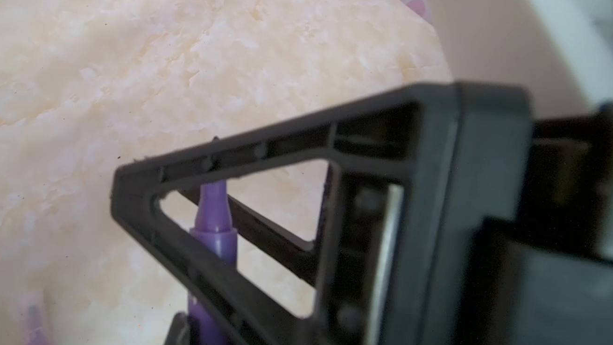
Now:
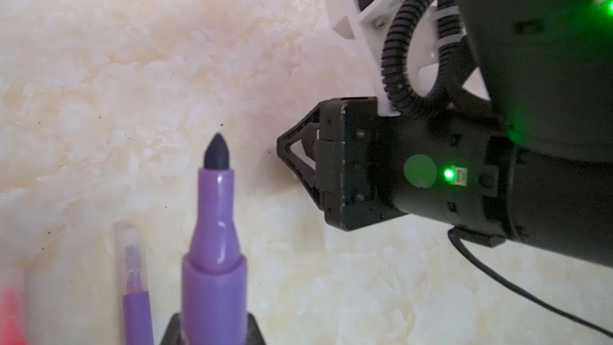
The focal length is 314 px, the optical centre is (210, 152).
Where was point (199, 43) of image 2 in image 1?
[89, 80]
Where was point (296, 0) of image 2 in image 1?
[190, 5]
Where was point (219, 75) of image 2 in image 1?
[113, 107]
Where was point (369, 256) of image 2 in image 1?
hidden
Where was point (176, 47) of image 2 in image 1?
[64, 91]
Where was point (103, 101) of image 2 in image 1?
out of view
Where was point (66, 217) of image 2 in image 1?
out of view
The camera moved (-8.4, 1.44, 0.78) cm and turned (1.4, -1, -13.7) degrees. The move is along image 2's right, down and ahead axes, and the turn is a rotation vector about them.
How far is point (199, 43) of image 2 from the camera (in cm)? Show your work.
Same point in image 1: (89, 80)
Lens distortion: small, but non-square pixels can throw off triangulation
Estimated depth ~ 30.3 cm
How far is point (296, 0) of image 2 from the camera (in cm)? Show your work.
Same point in image 1: (190, 5)
Lens distortion: small, but non-square pixels can throw off triangulation
Estimated depth ~ 38.4 cm
